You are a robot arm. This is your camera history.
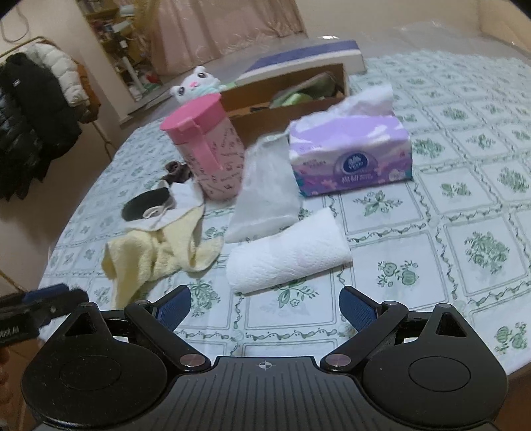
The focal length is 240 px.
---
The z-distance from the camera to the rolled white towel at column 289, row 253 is 224 mm.
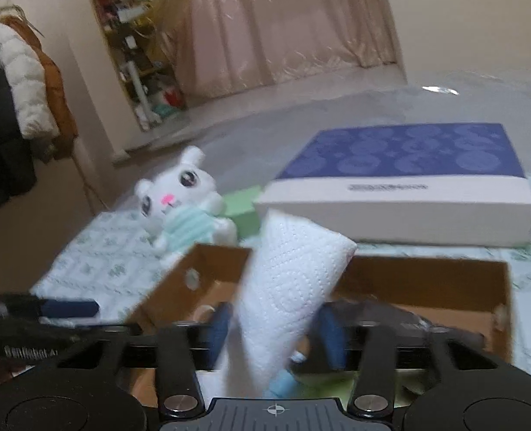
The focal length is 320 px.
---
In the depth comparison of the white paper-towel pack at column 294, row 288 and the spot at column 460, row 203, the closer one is the white paper-towel pack at column 294, row 288.
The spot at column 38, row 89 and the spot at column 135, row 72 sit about 700 mm from each other.
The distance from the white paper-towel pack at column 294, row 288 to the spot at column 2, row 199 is 1066 mm.
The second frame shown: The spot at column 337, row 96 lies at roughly 1143 mm from the camera.
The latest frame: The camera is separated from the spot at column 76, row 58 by 1359 mm.
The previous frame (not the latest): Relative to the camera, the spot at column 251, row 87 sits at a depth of 532 mm.
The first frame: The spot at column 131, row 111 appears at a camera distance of 1515 mm.
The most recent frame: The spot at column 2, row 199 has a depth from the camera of 775 mm.
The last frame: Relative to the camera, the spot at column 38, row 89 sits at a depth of 852 mm.
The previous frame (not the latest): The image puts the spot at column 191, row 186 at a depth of 390 mm.
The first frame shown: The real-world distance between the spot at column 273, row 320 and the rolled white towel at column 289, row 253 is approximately 64 mm.
